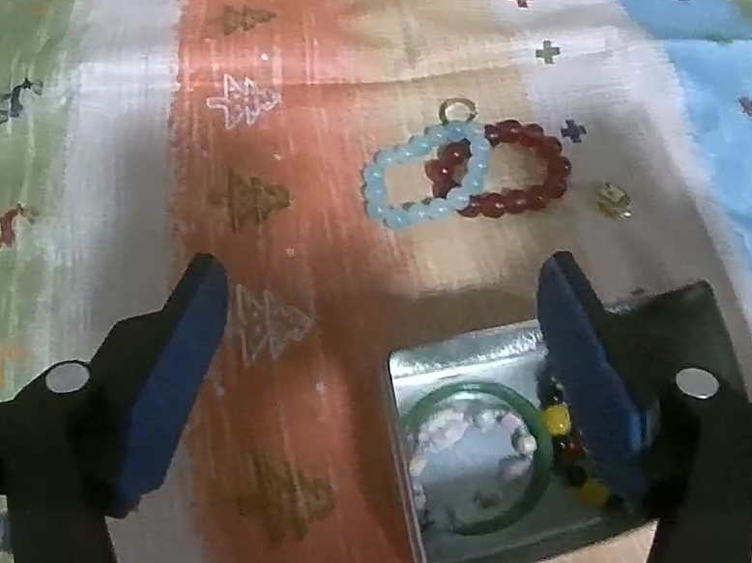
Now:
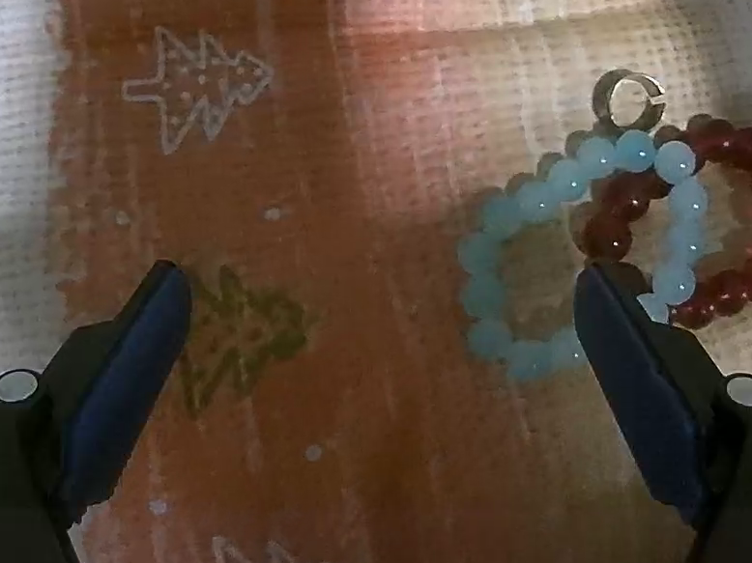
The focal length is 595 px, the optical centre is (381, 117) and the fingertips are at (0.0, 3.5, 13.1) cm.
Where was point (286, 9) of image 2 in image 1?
[287, 69]
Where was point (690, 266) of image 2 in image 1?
[490, 185]
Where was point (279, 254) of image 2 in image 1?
[279, 172]
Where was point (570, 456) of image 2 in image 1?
[420, 267]
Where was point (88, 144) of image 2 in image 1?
[189, 122]
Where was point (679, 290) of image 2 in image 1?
[480, 193]
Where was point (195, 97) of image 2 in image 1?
[242, 106]
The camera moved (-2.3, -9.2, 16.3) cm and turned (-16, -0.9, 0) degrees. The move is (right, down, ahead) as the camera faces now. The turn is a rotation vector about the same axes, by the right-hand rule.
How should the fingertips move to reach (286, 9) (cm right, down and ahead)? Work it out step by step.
Match in image 1: (287, 69)
Lens distortion: small
Without the rotation = (287, 69) rotated by (16, 0.9, 0) degrees = (291, -106)
Parallax in y = -106 - 9 = -115 px
Pixels from centre = -106 - 117 = -223 px
Depth = (focal length * move down - pixels from centre * move ahead) / parallax = (595 * (-9.2) - (-223) * 16.3) / (-115) = (-5474 - (-3634.9)) / (-115) = -1839.1 / (-115) = 16.0 cm
Right of the camera = (x - centre x) * depth / focal length = (286 - 381) * 16.0 / 595 = -2.6 cm
Down from the camera = (y - centre y) * depth / focal length = (9 - 117) * 16.0 / 595 = -2.9 cm
From the fingertips = (right, down, depth) - fingertips = (-2.6, -2.9, 16.0) - (0.0, 3.5, 13.1) = (-2.6, -6.4, 2.9) cm
Between the fingers? no
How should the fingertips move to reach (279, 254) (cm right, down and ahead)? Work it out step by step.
Match in image 1: (279, 172)
Lens distortion: small
Without the rotation = (279, 172) rotated by (16, 0.9, 0) degrees = (287, 4)
Parallax in y = 4 - 254 = -250 px
Pixels from centre = 4 - 117 = -113 px
Depth = (focal length * move down - pixels from centre * move ahead) / parallax = (595 * (-9.2) - (-113) * 16.3) / (-250) = (-5474 - (-1841.9)) / (-250) = -3632.1 / (-250) = 14.5 cm
Right of the camera = (x - centre x) * depth / focal length = (279 - 381) * 14.5 / 595 = -2.5 cm
Down from the camera = (y - centre y) * depth / focal length = (254 - 117) * 14.5 / 595 = 3.3 cm
From the fingertips = (right, down, depth) - fingertips = (-2.5, 3.3, 14.5) - (0.0, 3.5, 13.1) = (-2.5, -0.2, 1.4) cm
Between the fingers? maybe
